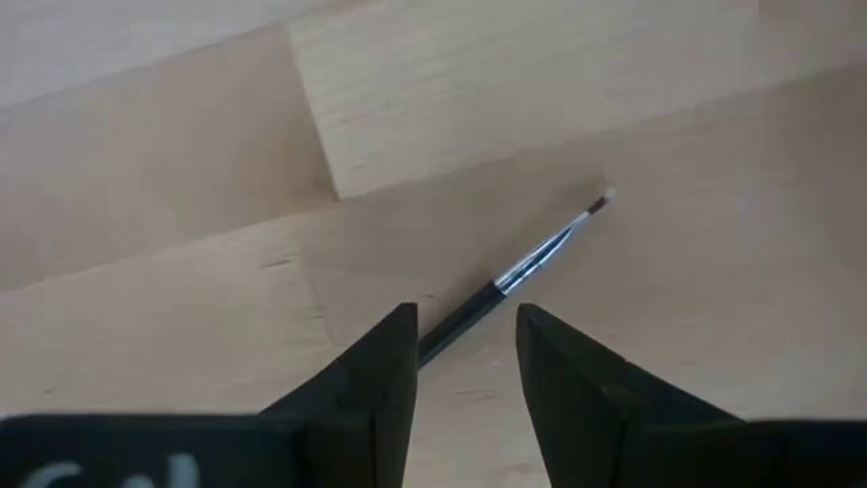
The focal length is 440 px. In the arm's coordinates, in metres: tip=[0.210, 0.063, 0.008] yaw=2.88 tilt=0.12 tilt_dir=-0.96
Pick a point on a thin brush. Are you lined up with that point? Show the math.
Thin brush: at (522, 271)
Going straight down, the gripper lands at: (474, 304)
Gap right in the picture ≈ 0.012 m
Gap up in the picture ≈ 0.007 m
Picture right, in the arm's axes = (cos(yaw), sin(yaw)) = (cos(2.88), sin(2.88)) = (-0.966, 0.259)
Picture up, in the arm's axes = (-sin(yaw), cos(yaw)) = (-0.259, -0.966)
Move = gap right × picture right + gap up × picture up = 0.012 × (-0.966, 0.259) + 0.007 × (-0.259, -0.966) = (-0.013, -0.004) m
New position = tip + move = (0.210, 0.063) + (-0.013, -0.004) = (0.197, 0.059) m
Distance to move = √((-0.013)² + (-0.004)²) = 0.014 m
Lined up (within 0.02 m)? 0.014 < 0.02, so yes
